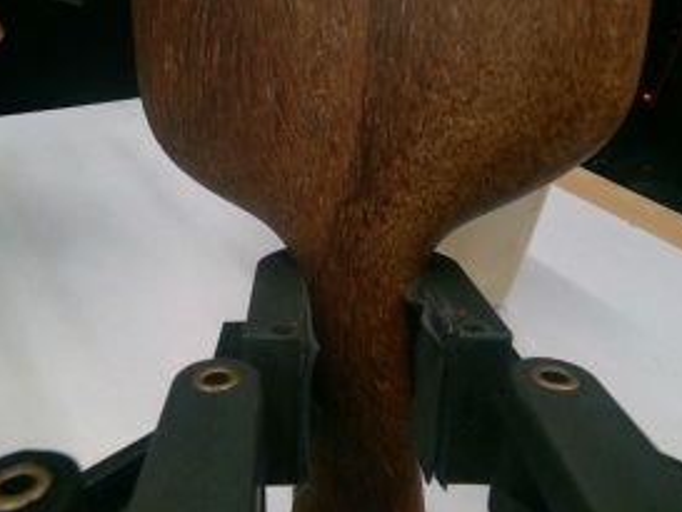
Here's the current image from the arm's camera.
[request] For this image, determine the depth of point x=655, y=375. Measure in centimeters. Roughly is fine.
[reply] Approximately 30 cm.
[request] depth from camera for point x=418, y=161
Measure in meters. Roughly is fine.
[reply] Approximately 0.08 m.
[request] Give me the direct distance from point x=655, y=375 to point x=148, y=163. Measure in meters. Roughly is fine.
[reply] Approximately 0.38 m.
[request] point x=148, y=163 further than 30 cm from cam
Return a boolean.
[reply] True
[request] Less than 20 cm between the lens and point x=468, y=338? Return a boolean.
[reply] True
